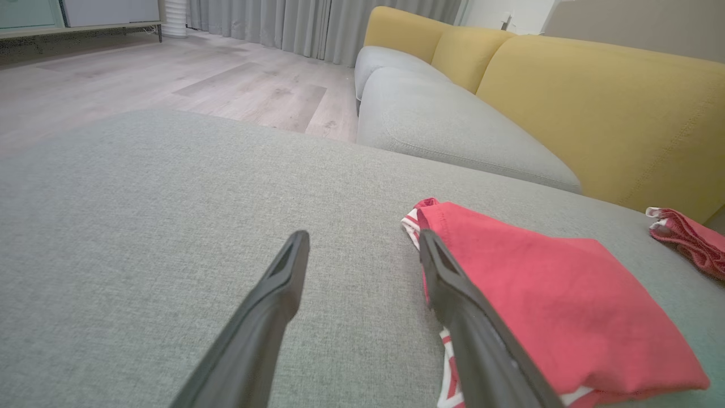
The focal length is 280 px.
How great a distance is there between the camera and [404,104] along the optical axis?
0.803 metres

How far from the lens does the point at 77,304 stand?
15.2 cm

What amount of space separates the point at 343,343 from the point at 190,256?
122 millimetres

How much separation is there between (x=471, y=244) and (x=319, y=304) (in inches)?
4.70

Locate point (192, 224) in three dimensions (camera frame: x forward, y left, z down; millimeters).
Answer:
(215, 133, 6)

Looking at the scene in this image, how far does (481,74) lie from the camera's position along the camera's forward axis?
154.0 centimetres

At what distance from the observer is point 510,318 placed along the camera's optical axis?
0.556 feet

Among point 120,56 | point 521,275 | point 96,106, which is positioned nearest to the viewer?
point 521,275

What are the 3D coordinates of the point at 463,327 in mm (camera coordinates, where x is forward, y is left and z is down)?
(72, -26, 29)

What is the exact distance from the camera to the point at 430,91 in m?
0.990

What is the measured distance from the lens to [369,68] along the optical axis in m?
1.661

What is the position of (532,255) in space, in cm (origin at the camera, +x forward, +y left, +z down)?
(21.6, -13.4, 3.1)

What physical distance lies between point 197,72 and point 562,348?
7.471 feet

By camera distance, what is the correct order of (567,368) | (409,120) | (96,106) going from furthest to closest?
1. (96,106)
2. (409,120)
3. (567,368)

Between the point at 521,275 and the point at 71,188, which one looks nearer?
the point at 521,275

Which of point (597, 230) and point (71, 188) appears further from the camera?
point (597, 230)

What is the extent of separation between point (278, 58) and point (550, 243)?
3.180m

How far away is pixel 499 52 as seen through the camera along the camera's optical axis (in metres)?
1.384

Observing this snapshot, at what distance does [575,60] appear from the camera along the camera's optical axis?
0.879 metres

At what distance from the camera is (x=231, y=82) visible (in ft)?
5.865

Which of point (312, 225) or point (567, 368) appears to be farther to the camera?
point (312, 225)

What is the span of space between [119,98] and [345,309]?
164.3cm

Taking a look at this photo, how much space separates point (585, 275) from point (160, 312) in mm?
296
